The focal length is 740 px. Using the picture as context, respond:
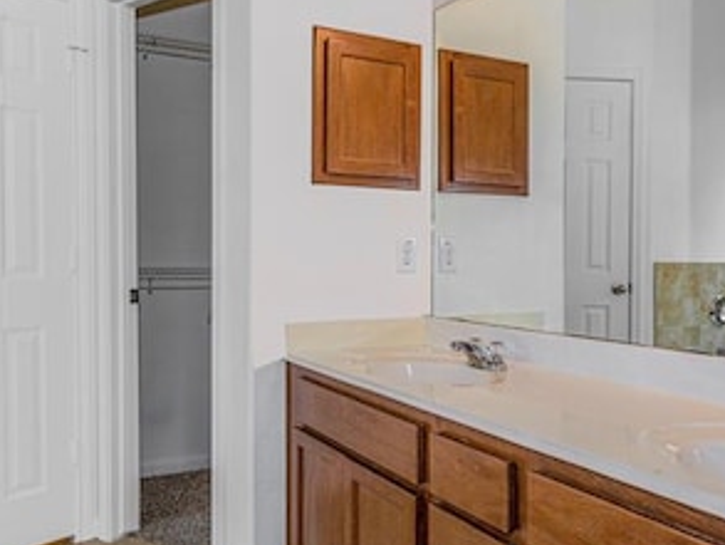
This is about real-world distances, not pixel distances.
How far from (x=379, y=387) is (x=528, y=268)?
25.9 inches

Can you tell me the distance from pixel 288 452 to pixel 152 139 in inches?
78.0

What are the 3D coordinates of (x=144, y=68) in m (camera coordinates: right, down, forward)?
(-1.05, -0.99, 3.60)

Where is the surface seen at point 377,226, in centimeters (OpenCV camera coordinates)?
(5, -15, 241)

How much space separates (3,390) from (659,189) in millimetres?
2200

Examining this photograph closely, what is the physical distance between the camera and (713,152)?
1574 mm

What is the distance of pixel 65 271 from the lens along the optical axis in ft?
8.86

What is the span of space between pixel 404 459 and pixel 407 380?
274mm

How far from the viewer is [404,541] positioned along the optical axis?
164 cm

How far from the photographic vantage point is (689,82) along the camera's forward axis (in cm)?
162

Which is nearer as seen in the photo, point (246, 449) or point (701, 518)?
point (701, 518)

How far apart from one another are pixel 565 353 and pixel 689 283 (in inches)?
16.7

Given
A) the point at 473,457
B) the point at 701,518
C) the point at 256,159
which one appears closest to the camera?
the point at 701,518

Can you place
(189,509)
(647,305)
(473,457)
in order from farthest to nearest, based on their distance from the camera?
(189,509)
(647,305)
(473,457)

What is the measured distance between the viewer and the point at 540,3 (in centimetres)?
209

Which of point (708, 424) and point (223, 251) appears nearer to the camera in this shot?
point (708, 424)

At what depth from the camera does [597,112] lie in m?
1.89

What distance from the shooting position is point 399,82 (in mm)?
2446

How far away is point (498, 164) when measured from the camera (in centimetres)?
228

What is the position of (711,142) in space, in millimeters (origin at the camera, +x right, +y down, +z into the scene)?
(756, -280, 1581)

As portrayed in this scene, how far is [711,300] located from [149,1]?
2139mm

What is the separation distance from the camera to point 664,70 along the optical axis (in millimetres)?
1687
